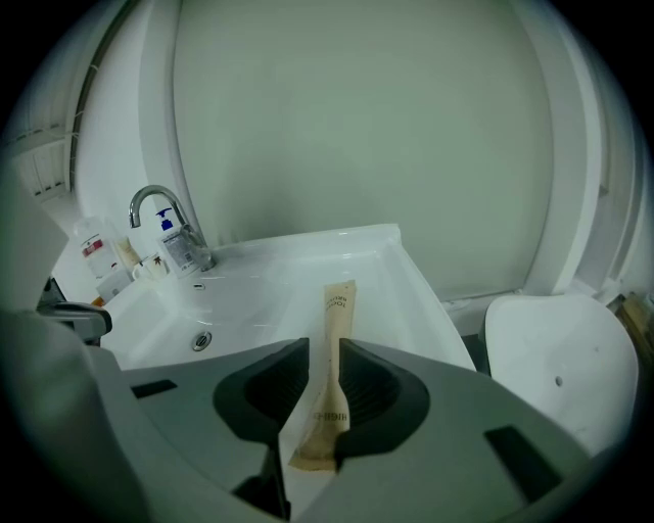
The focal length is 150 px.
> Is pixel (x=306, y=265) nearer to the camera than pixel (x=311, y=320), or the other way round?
Pixel (x=311, y=320) is the nearer one.
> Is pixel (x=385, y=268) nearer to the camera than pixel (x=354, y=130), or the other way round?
Pixel (x=385, y=268) is the nearer one.
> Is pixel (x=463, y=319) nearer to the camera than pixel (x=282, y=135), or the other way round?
Pixel (x=282, y=135) is the nearer one.
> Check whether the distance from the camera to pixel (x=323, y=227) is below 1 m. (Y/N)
Y.
